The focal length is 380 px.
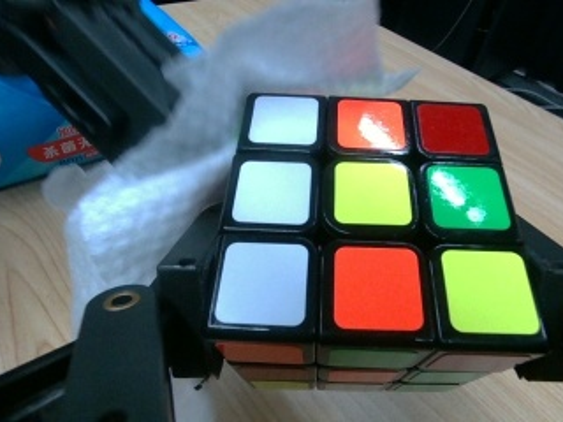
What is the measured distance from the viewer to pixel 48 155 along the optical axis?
0.798ft

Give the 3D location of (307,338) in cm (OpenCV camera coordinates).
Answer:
(0.4, 2.2, 6.5)

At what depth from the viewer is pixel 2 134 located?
22.3 cm

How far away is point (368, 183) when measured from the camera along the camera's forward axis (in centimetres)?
7.9

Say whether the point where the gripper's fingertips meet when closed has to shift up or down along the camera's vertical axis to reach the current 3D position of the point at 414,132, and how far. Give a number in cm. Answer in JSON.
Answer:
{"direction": "up", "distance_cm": 2.6}

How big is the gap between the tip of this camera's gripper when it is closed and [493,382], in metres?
0.133

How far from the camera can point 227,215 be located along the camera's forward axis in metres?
0.077

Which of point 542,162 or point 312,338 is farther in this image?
point 542,162

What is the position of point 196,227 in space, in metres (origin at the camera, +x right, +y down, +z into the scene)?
(-0.021, 0.004, 0.097)

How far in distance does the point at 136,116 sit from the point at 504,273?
7.9 centimetres

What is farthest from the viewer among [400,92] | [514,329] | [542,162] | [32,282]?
[400,92]

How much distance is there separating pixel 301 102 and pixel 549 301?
0.067 m

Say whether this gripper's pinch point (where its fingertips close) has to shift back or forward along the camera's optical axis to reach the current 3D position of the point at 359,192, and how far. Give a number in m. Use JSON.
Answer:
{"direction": "back", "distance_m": 0.033}

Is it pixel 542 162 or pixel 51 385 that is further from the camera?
pixel 542 162

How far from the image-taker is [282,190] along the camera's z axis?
3.12 inches

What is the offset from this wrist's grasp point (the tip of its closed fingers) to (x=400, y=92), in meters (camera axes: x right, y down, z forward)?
(0.103, -0.130, 0.271)

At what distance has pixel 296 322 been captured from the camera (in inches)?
2.58

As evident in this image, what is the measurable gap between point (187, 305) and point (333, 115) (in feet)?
0.172

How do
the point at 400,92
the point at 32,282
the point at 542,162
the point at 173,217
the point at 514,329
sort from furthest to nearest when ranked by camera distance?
the point at 400,92 → the point at 542,162 → the point at 32,282 → the point at 173,217 → the point at 514,329

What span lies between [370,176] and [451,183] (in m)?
0.017

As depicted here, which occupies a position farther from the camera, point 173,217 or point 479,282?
point 173,217

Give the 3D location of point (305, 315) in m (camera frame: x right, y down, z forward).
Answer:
(0.004, 0.018, 0.066)

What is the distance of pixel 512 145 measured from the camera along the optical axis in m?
0.331

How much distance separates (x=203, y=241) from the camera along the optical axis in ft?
0.259

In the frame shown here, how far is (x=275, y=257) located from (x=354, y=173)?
2.5cm

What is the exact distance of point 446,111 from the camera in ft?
0.286

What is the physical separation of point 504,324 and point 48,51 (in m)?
0.102
